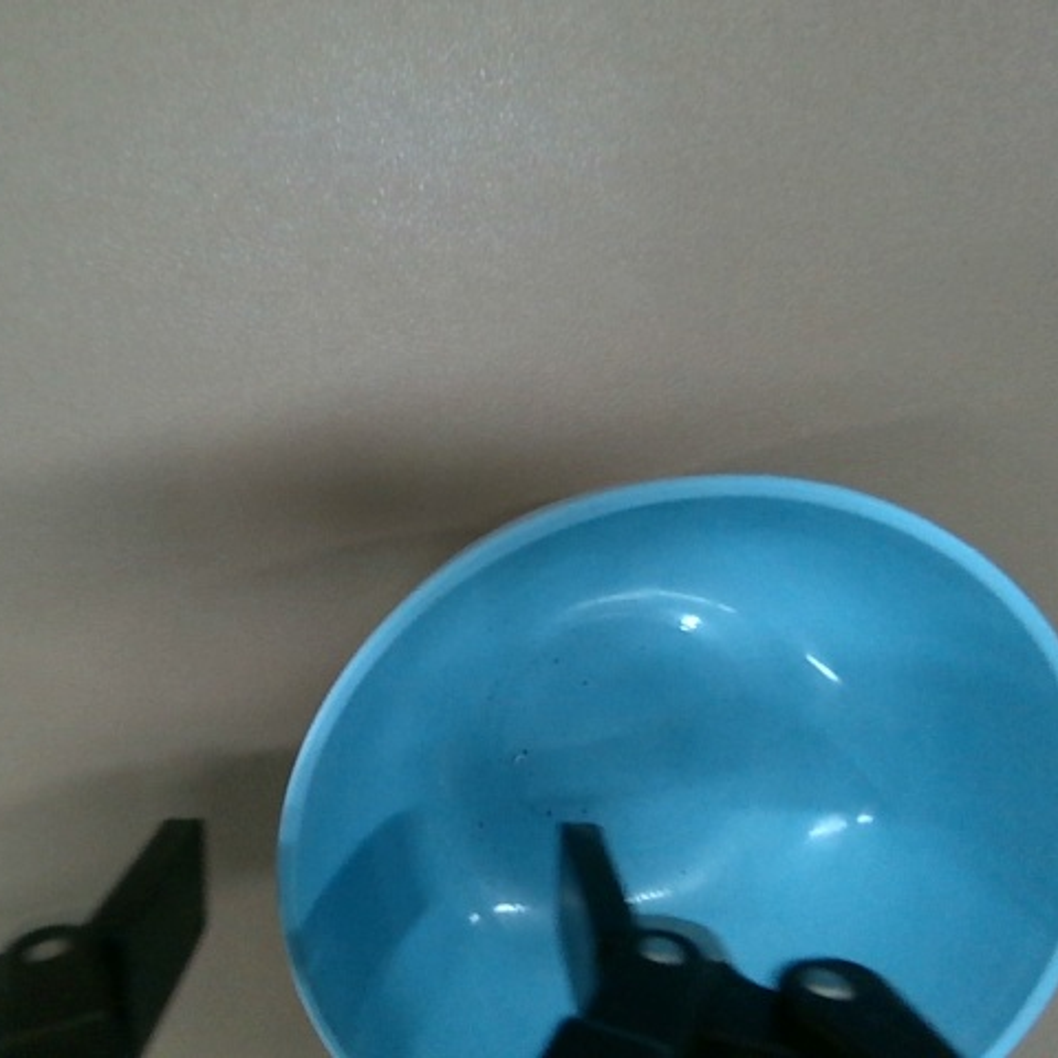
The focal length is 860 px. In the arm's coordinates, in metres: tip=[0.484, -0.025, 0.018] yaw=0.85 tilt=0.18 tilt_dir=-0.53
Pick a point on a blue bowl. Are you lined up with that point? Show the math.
Blue bowl: pixel (821, 728)
Where the gripper would land: (380, 861)
Error right in the picture ≈ 0.088 m
Error up in the picture ≈ 0.020 m
Picture right, in the arm's axes = (cos(yaw), sin(yaw)) = (cos(0.85), sin(0.85)) = (0.660, 0.751)
Picture up, in the arm's axes = (-sin(yaw), cos(yaw)) = (-0.751, 0.660)
Move = error right · picture right + error up · picture up = 0.088 · (0.660, 0.751) + 0.020 · (-0.751, 0.660) = (0.043, 0.079) m
Target = tip + move = (0.484, -0.025) + (0.043, 0.079) = (0.527, 0.054) m
Distance to move = √(0.043² + 0.079²) = 0.090 m
Lined up (within 0.02 m)? 0.090 ≥ 0.02, so no
